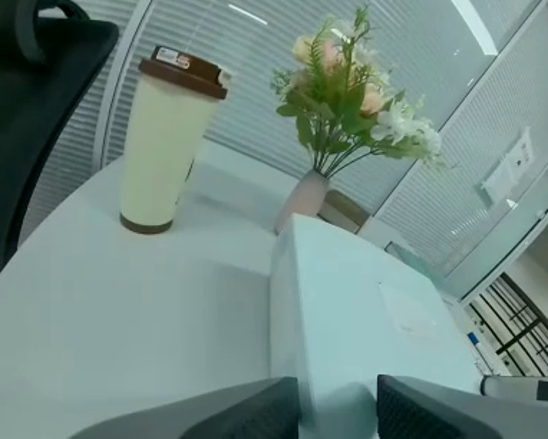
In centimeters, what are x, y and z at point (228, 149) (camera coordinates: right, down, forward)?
(-14.7, -22.3, 73.0)

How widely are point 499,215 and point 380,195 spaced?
1202 millimetres

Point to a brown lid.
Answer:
[184,72]

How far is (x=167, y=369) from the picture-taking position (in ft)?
0.47

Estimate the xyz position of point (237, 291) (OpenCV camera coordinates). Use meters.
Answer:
(-0.044, 0.080, 0.243)

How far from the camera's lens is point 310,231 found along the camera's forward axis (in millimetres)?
161

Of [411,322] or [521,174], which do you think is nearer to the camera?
[411,322]

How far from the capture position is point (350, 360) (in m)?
0.09

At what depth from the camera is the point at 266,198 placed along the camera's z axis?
0.52 meters

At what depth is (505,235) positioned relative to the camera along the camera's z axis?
4.206 ft

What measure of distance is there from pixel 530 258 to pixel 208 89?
5276mm

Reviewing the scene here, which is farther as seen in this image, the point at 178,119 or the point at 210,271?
the point at 210,271

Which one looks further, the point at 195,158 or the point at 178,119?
the point at 195,158

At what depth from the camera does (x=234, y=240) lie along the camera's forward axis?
32.8 centimetres

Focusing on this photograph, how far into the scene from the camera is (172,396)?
12.7 centimetres

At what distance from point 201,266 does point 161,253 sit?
0.156 ft

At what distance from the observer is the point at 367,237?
647 mm

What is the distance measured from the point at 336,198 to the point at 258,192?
0.25 metres
